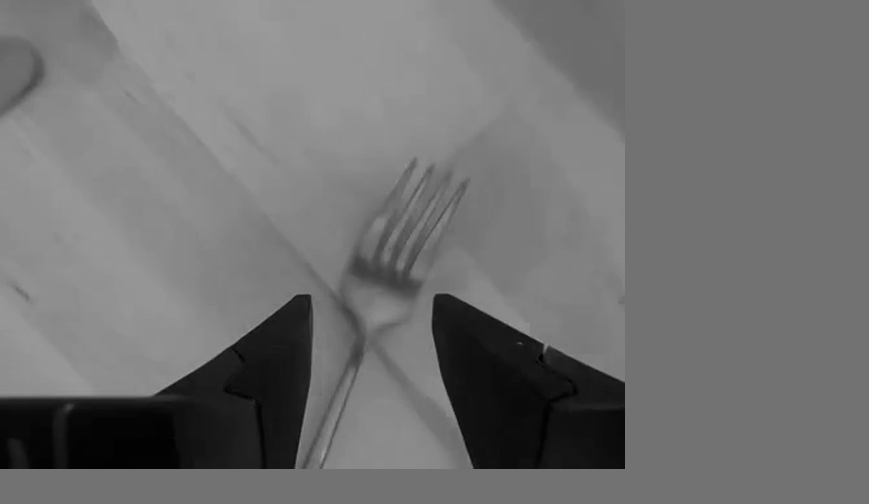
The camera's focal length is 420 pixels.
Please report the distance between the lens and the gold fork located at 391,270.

15.0 centimetres

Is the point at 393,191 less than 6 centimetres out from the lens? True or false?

False

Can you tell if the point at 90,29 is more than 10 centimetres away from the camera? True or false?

True

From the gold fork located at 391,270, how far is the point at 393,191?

2.8 centimetres

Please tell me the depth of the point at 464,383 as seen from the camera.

8.6 centimetres

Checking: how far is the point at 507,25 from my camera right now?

14.4 centimetres

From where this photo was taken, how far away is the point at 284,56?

14.8 centimetres

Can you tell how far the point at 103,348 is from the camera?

15.7 centimetres

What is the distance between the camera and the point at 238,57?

14.9 centimetres

